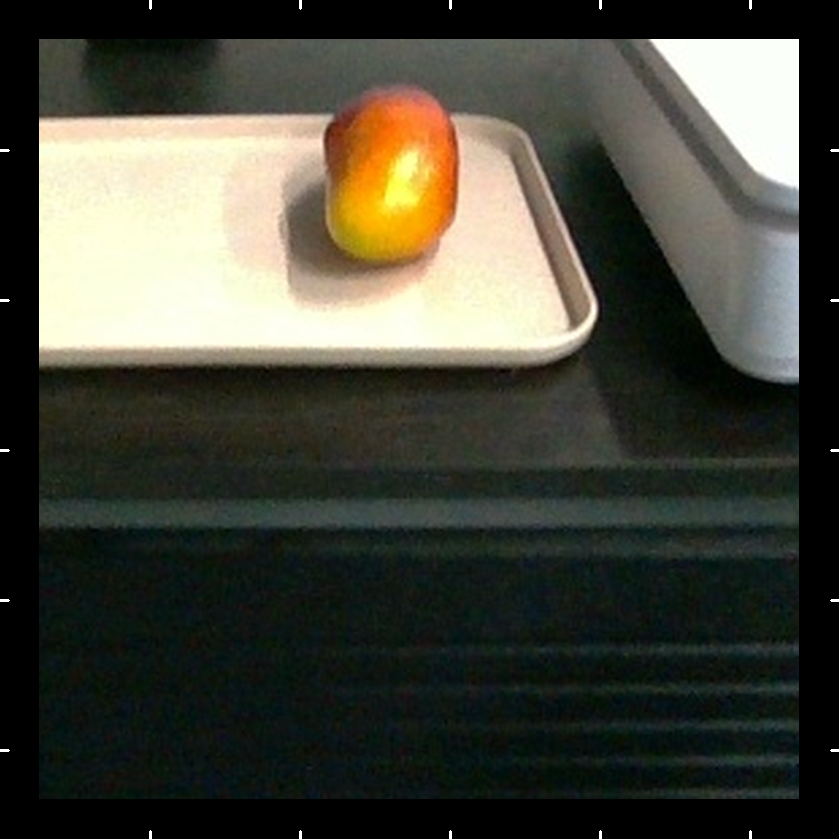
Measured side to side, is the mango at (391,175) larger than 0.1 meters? no
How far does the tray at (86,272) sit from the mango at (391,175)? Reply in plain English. About 0.140 meters, straight-line.
